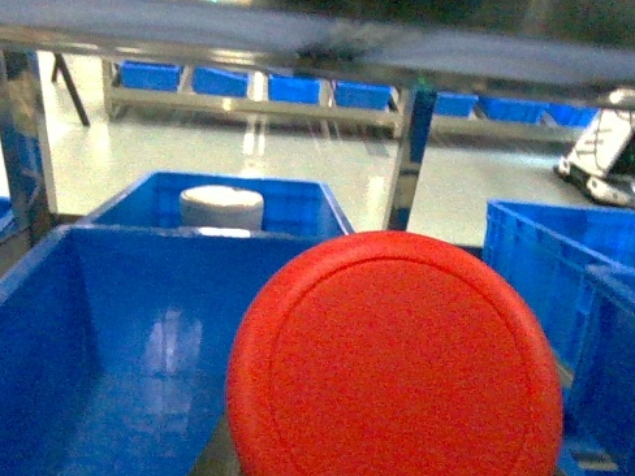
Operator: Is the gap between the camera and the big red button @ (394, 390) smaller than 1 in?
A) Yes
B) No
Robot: B) No
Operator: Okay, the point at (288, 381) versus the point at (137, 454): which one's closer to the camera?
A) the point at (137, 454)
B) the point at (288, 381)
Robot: B) the point at (288, 381)
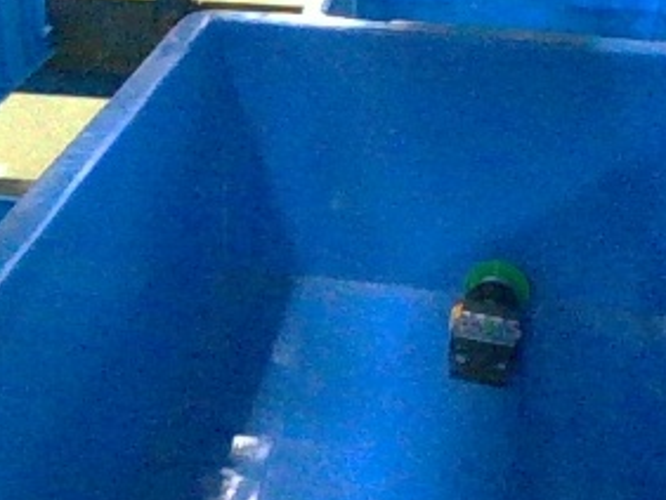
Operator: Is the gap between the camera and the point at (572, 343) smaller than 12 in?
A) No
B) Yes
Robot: A) No
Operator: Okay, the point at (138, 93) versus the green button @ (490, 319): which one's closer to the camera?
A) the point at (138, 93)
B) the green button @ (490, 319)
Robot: A) the point at (138, 93)
